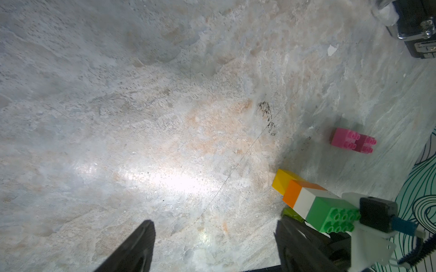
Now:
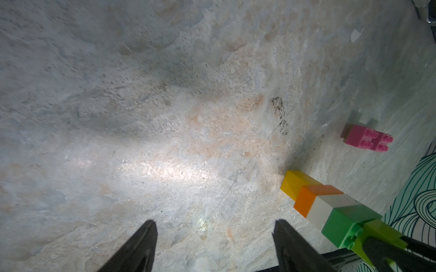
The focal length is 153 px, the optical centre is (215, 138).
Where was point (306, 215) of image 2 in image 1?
[293, 205]
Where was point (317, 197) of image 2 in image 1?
[302, 188]
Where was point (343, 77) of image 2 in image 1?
[324, 85]
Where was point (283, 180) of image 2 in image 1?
[274, 178]
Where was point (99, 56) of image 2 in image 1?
[118, 68]
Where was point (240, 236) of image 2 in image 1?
[235, 230]
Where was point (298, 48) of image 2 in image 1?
[280, 61]
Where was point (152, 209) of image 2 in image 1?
[155, 197]
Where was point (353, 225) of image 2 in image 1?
[331, 210]
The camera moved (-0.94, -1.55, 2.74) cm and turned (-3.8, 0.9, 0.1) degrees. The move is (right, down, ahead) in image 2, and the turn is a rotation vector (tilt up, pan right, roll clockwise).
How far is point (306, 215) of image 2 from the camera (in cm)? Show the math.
Match in image 1: (293, 205)
Lens distortion: small, but non-square pixels can throw off triangulation
Estimated depth ≈ 18.7 cm
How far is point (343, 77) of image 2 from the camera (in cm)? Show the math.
Match in image 1: (324, 85)
Lens distortion: small
Without the rotation = (324, 85) rotated by (3.8, -0.9, -0.1) degrees = (323, 74)
Shift in x = 323 - 343 = -20 px
Pixels from centre = 323 - 215 = 108 px
Depth = (focal length · move right - pixels from centre · move ahead) / shift = (153 · (-0.94) - 108 · 2.74) / (-20) = (-143.82 - 295.92) / (-20) = -439.74 / (-20) = 22.0 cm
